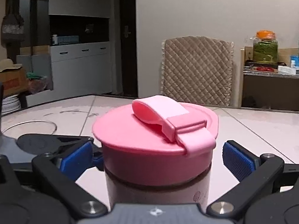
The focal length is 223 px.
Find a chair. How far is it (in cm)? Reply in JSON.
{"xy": [196, 72], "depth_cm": 129.6}
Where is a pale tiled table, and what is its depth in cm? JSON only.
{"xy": [260, 125], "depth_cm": 49.8}
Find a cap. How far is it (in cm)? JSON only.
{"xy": [156, 149], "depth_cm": 12.2}
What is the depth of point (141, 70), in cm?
163.4
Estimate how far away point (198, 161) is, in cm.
13.4
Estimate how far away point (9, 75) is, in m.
1.828
